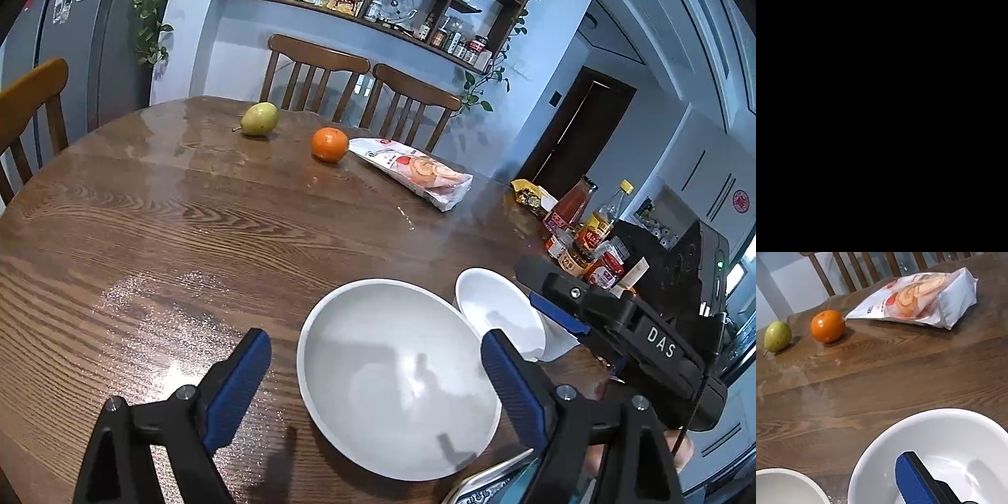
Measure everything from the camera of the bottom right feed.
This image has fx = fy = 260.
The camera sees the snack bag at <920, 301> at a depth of 13.6 inches.
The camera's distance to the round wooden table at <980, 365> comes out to 11.5 inches.
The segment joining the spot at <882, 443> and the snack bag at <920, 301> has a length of 8.7 inches.
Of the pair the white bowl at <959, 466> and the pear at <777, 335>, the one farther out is the pear.
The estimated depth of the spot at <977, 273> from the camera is 18.7 inches.
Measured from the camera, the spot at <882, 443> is 7.6 inches away.
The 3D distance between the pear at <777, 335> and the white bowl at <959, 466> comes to 16.5 inches.
